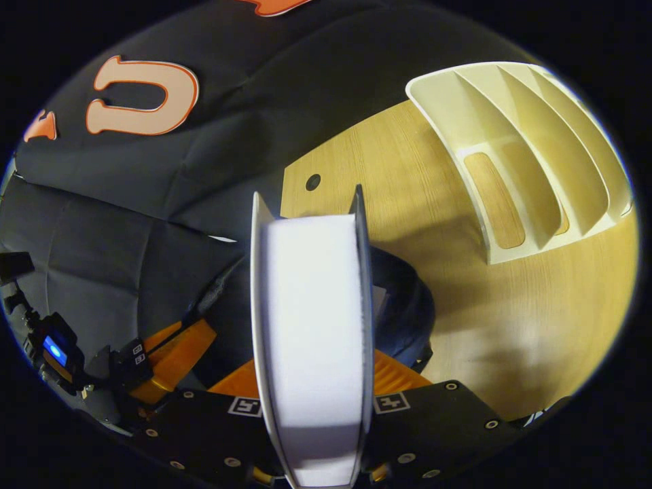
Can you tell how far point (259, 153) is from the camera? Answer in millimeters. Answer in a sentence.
From the lens, point (259, 153) is about 565 millimeters away.
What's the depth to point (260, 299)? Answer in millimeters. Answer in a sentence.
Looking through the camera, point (260, 299) is about 84 millimeters away.
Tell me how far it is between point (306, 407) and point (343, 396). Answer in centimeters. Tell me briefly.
Straight-line distance, point (306, 407) to point (343, 396): 1.7 centimeters.
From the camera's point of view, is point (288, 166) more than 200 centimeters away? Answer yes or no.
No
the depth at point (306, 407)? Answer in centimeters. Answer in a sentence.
The distance from the camera to point (306, 407) is 6.7 centimeters.
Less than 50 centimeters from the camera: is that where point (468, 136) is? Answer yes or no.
Yes
